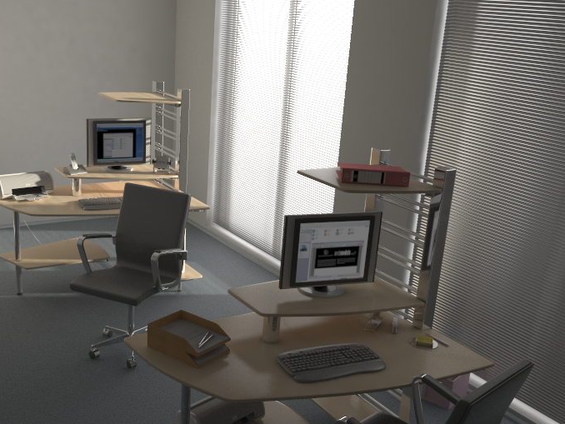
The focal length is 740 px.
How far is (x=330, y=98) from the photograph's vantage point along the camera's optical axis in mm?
5690

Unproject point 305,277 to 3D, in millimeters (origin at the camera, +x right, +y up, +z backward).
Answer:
(112, -325, -3630)

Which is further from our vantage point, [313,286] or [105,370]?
[105,370]

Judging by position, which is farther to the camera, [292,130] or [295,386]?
[292,130]

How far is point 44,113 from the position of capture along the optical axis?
7.06 meters

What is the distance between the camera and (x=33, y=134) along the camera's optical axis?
705cm

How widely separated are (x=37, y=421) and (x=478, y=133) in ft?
10.0

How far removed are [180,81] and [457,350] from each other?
4.90 m

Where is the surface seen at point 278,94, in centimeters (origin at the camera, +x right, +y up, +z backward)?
(-3, 102, -649)

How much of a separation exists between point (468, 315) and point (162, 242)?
2.02 metres

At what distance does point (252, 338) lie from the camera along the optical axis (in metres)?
3.51

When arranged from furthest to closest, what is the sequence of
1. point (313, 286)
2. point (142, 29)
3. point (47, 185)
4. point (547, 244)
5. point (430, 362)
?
point (142, 29), point (47, 185), point (547, 244), point (313, 286), point (430, 362)

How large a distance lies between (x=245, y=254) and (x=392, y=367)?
3593 mm

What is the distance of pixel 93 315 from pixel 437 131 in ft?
9.01

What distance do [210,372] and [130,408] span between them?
4.04 feet

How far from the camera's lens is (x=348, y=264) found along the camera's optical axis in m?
3.70

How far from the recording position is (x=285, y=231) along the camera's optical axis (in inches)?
139

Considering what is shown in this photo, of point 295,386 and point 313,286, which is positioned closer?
point 295,386

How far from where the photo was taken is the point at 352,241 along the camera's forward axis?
12.1ft

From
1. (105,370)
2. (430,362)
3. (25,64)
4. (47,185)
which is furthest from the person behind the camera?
(25,64)

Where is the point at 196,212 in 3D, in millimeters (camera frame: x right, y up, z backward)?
(-892, -10, -7616)

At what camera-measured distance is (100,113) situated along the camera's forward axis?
7369mm

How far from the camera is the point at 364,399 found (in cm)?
424
